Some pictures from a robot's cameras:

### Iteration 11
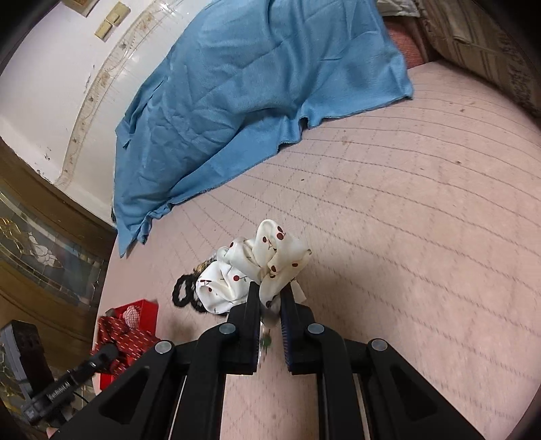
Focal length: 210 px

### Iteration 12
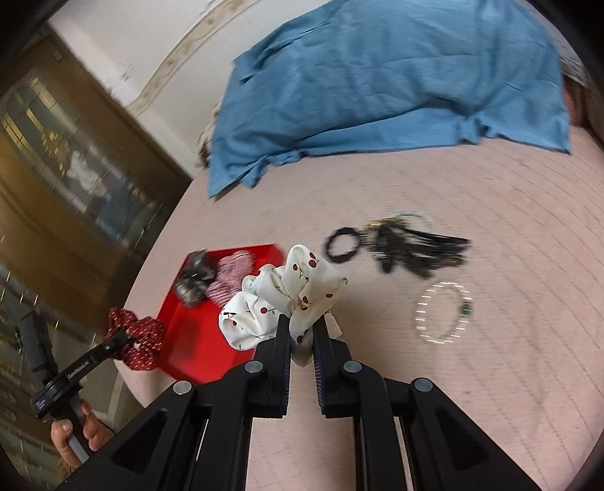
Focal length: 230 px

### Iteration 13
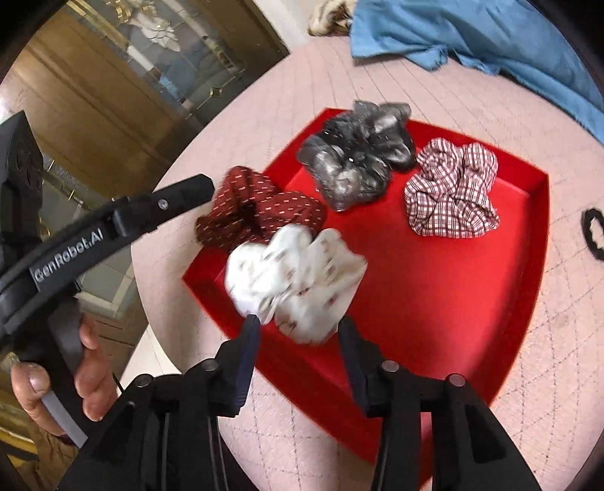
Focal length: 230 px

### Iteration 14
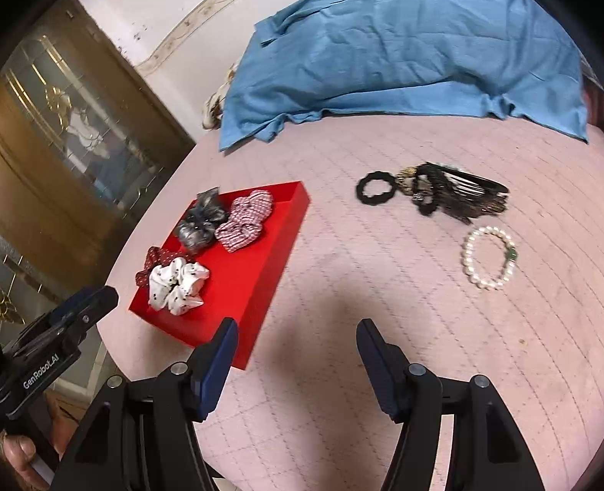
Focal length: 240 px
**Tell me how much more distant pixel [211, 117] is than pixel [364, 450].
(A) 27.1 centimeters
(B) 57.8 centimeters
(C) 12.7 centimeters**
B

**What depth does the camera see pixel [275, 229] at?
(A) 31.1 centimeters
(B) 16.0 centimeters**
A

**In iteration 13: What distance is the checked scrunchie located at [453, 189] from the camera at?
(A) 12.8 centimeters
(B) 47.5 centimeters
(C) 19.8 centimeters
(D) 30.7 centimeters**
A

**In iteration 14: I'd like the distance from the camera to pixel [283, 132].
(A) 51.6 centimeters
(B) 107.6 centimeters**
A

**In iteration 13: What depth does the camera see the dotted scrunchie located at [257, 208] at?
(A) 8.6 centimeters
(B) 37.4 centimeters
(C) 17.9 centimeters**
C

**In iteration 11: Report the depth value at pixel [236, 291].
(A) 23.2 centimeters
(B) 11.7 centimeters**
B

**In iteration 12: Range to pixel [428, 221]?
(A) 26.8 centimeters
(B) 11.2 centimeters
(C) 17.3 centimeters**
A

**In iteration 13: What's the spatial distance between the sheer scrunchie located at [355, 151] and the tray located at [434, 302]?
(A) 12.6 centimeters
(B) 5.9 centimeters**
A

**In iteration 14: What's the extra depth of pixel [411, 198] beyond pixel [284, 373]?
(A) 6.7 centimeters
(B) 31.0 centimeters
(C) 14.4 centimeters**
A

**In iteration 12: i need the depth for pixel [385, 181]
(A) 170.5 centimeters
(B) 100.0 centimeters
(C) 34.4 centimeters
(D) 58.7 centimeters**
C

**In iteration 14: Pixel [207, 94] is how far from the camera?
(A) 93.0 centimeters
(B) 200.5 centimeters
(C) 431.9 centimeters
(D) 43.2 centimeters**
A

